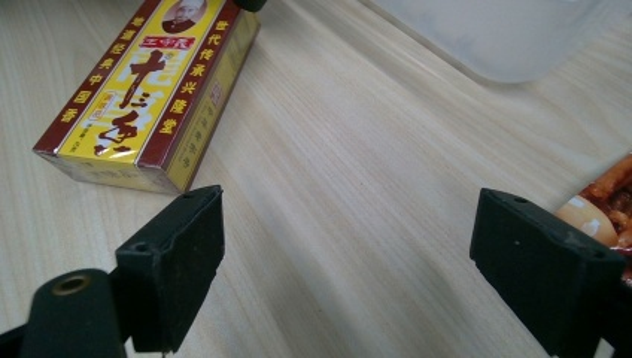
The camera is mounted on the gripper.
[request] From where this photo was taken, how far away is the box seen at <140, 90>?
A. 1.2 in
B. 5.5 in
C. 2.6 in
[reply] B.
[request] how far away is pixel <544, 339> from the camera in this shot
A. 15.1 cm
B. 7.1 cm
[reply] B.
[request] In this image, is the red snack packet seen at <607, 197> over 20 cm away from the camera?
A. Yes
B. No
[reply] B.
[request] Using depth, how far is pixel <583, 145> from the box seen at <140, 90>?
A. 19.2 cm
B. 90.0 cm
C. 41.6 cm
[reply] A.
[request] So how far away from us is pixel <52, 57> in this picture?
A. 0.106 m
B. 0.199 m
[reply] B.
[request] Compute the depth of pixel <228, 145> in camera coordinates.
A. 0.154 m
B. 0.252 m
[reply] A.
